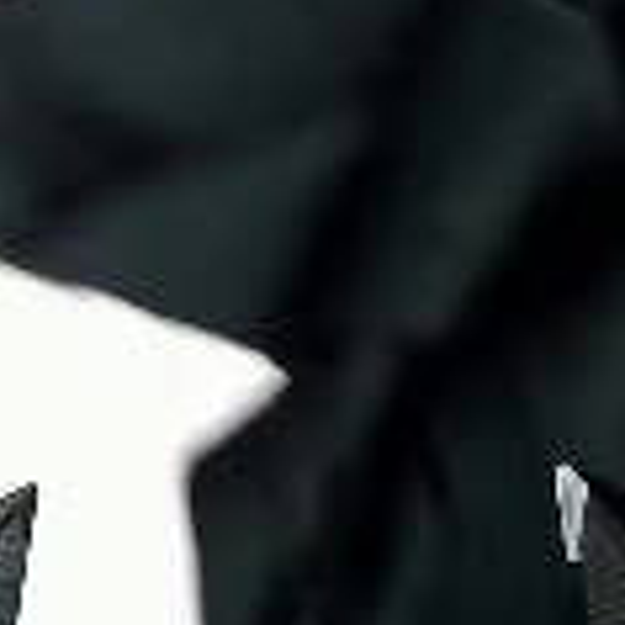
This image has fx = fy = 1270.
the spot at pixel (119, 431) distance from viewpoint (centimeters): 23.1
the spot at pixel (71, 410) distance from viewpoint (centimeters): 22.1
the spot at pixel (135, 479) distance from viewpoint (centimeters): 23.8
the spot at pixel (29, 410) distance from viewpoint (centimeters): 21.5
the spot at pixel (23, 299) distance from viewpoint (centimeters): 20.7
